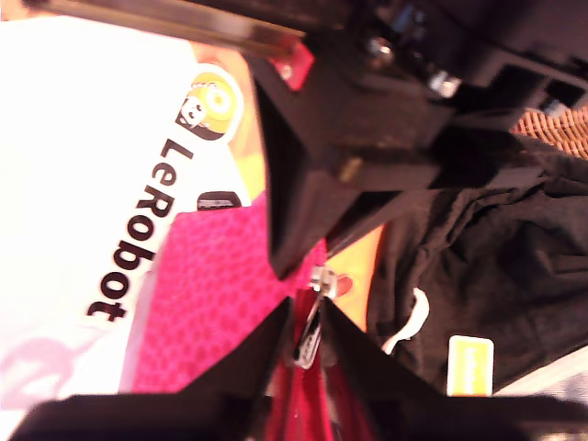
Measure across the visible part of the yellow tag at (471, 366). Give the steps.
Real size ≈ 3.7 cm
Edges: (448, 365), (492, 367)
Apparent size = √((492 − 448)² + (367 − 365)²) = 44 px
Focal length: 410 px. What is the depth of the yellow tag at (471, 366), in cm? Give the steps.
Distance from the camera = focal length × real size / apparent size = 410 × 3.7 / 44 = 34.5 cm
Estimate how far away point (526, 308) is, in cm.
37.7
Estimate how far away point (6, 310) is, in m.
0.200
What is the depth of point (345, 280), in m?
0.335
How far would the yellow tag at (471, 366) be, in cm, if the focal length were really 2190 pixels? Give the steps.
Distance from the camera = focal length × real size / apparent size = 2190 × 3.7 / 44 = 184.2 cm
